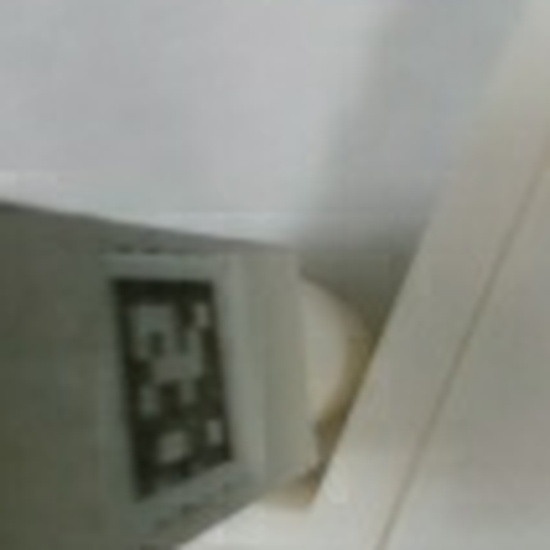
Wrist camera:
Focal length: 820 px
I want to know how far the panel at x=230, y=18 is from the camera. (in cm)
About 15.0 cm.
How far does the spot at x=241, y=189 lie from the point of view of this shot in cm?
About 14.7 cm.
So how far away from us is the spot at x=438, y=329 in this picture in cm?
About 12.1 cm.
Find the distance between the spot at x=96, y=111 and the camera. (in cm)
About 15.1 cm.
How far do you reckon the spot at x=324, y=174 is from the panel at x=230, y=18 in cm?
About 2.9 cm.
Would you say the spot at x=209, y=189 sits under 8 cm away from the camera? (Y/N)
N.
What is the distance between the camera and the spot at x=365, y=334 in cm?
About 13.7 cm.
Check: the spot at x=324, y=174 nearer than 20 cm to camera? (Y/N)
Y.
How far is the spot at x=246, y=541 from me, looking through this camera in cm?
About 12.0 cm.
